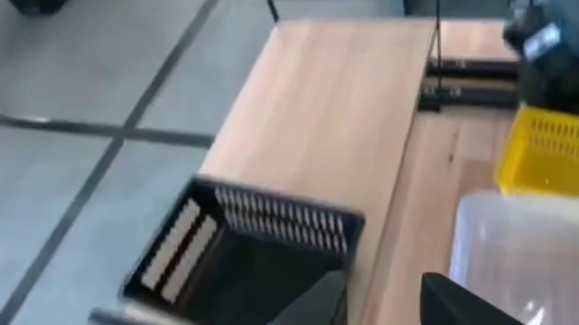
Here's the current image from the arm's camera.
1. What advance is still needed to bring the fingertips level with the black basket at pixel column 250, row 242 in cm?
The black basket at pixel column 250, row 242 lies ahead of the gripper tips, along the gripper axis, by 25.8 cm.
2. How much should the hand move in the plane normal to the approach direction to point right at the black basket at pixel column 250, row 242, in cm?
Aligning the claw with the black basket at pixel column 250, row 242 in the gripper's frame takes 9.6 cm to the left and 9.7 cm down.
